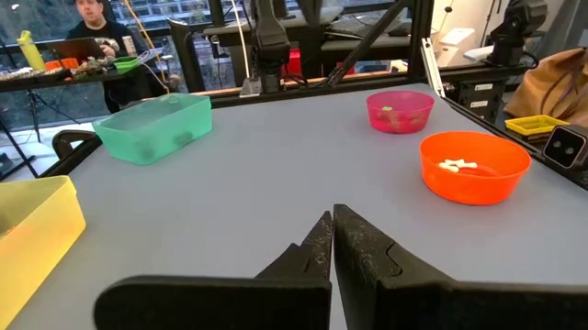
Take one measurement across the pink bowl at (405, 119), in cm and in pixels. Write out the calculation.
Physical span ≈ 10.2 cm
Edges: (368, 112), (430, 112)
Span in pixels = 430 − 368 = 62 px
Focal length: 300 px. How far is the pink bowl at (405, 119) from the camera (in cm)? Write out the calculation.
Depth = focal length × physical span ÷ span in pixels = 300 × 10.2 ÷ 62 = 49.4 cm
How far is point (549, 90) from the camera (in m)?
1.134
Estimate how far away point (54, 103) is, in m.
3.356
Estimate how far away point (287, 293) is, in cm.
3.5
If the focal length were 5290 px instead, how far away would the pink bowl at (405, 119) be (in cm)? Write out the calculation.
Depth = focal length × physical span ÷ span in pixels = 5290 × 10.2 ÷ 62 = 870.3 cm
